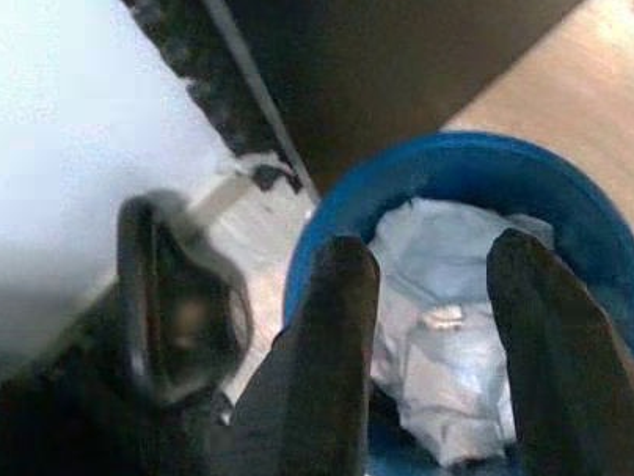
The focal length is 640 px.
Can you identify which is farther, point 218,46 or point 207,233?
point 207,233

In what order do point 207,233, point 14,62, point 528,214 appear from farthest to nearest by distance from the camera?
point 207,233 → point 528,214 → point 14,62

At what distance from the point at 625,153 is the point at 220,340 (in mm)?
516

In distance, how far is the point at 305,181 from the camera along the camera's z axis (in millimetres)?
692

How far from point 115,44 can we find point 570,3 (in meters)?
0.563

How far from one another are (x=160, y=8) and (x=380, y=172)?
0.239 meters

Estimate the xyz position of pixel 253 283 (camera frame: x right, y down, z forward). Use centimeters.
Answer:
(-7.6, 5.4, 79.0)

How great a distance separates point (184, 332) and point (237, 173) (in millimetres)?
203

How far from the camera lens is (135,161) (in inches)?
24.83

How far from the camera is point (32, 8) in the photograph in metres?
0.409

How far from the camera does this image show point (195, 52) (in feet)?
1.544

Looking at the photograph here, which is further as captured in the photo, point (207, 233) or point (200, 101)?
point (207, 233)

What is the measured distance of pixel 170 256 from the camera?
0.659 meters

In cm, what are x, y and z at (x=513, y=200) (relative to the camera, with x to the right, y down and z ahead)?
(19.0, -3.6, 60.6)

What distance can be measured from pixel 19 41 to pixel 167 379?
344mm

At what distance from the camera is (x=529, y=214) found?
60.5 centimetres

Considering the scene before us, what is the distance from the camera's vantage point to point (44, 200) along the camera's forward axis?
1.909ft

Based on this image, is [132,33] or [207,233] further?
[207,233]

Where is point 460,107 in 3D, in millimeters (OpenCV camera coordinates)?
(183, -166, 799)

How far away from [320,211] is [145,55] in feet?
0.624

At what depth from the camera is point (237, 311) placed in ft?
2.436

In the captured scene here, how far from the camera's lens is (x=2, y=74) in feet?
1.434

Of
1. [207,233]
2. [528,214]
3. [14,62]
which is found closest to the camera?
[14,62]
